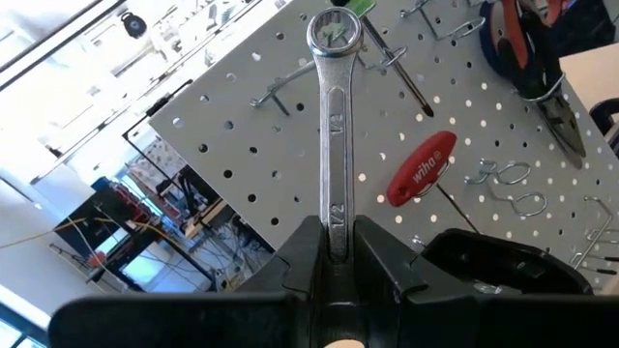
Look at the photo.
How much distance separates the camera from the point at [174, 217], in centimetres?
305.4 cm

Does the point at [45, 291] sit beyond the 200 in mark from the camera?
no

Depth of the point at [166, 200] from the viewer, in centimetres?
311.6 cm

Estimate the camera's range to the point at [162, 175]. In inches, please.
128.5 in

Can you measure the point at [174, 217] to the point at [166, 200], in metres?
0.205 m

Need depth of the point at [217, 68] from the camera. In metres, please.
0.221 m

